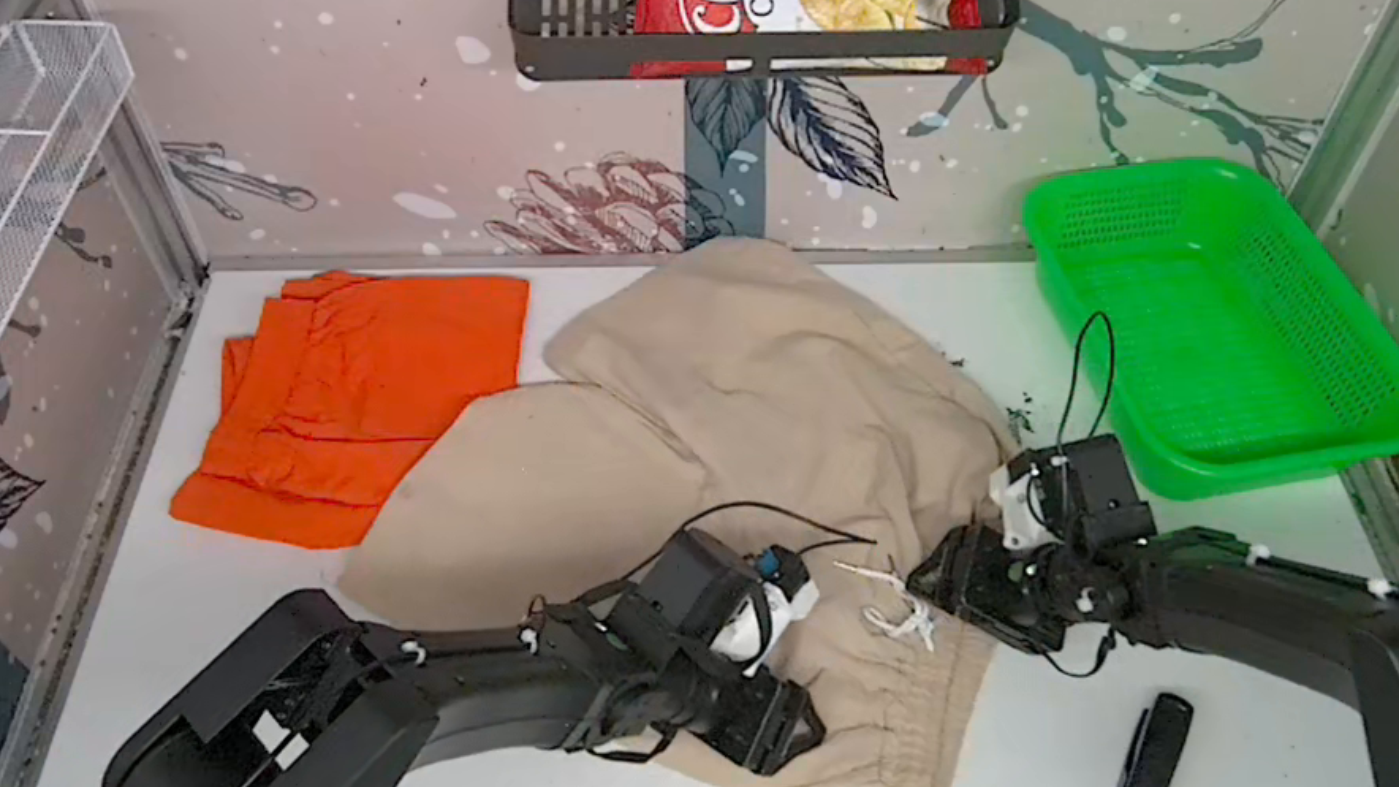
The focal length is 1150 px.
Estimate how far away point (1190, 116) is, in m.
1.155
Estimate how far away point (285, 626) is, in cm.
50.8
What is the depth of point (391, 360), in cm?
113.3
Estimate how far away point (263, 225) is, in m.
1.240
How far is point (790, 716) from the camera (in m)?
0.806
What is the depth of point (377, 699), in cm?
48.5
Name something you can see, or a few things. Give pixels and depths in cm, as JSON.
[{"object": "white wire mesh shelf", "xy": [35, 108], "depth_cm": 92.0}]
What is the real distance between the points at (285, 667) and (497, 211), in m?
0.794
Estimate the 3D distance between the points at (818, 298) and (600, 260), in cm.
24.7
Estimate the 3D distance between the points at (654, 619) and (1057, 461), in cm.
29.8
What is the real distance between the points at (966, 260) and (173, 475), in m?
0.838
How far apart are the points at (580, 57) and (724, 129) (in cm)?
26.2
